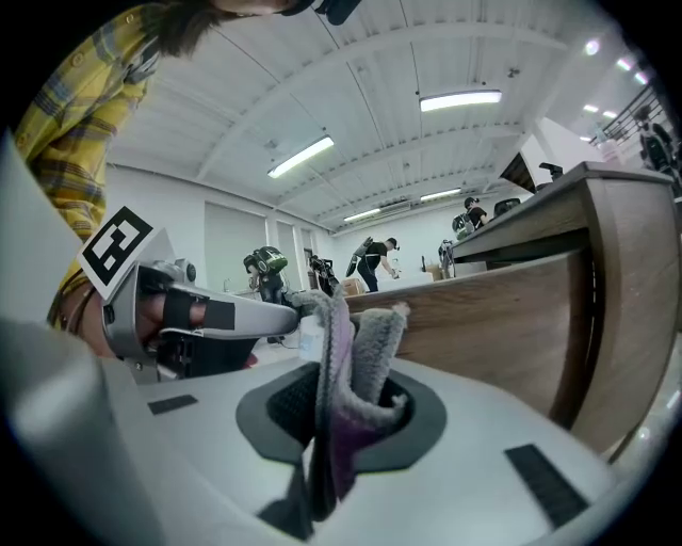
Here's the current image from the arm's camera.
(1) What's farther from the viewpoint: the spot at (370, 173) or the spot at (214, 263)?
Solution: spot at (370, 173)
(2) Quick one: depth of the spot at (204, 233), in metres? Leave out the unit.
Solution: 2.25
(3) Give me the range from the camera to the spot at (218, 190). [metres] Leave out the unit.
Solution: 2.48
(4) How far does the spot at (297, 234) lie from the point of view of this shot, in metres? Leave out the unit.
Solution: 4.72
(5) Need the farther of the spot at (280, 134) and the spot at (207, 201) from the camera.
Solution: spot at (207, 201)
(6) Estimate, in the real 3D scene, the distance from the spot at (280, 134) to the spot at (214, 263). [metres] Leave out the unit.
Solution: 2.46
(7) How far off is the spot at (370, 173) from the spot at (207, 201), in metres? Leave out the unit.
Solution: 3.43
